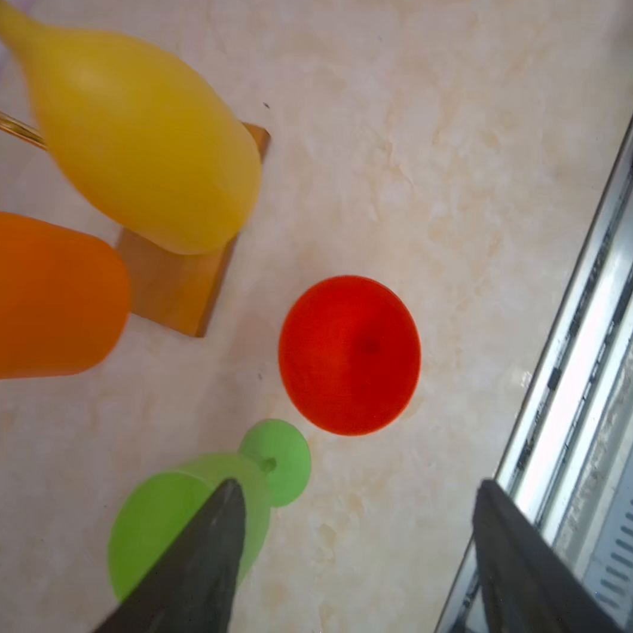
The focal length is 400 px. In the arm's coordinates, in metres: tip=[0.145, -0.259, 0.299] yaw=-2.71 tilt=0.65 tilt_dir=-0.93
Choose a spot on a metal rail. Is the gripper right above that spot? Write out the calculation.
Metal rail: at (604, 351)
Spot straight below the gripper: (395, 411)
Error right in the picture ≈ 0.177 m
Error up in the picture ≈ 0.029 m
Picture right, in the arm's axes = (cos(yaw), sin(yaw)) = (cos(-2.71), sin(-2.71)) = (-0.908, -0.418)
Picture up, in the arm's axes = (-sin(yaw), cos(yaw)) = (0.418, -0.908)
Move = error right × picture right + error up × picture up = 0.177 × (-0.908, -0.418) + 0.029 × (0.418, -0.908) = (-0.149, -0.100) m
New position = tip + move = (0.145, -0.259) + (-0.149, -0.100) = (-0.004, -0.359) m
Length of the move = √((-0.149)² + (-0.100)²) = 0.179 m
Lined up (within 0.02 m)? 0.179 ≥ 0.02, so no
